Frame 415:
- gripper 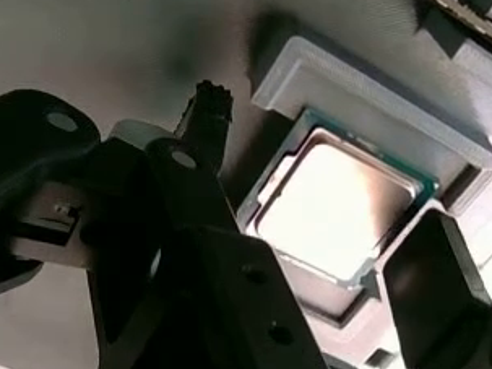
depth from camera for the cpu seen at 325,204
~14.9 centimetres
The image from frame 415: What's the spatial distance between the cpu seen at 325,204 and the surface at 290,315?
~6.7 centimetres
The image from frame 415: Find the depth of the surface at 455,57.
~12.0 centimetres
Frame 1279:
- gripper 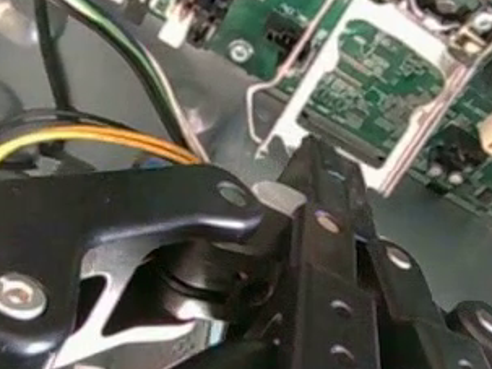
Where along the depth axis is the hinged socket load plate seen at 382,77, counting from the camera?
~22.1 centimetres
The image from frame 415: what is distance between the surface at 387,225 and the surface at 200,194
~6.1 centimetres
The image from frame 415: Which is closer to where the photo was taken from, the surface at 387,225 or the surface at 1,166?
the surface at 1,166
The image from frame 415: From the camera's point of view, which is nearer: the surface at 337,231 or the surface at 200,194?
the surface at 200,194
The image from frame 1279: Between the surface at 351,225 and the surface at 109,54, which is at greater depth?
the surface at 109,54
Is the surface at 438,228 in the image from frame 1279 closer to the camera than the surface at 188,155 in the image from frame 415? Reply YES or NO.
NO
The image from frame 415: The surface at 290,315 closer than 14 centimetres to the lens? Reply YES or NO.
YES
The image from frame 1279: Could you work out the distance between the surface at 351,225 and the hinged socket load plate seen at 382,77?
~10.4 centimetres
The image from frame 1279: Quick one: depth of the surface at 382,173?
~21.6 centimetres
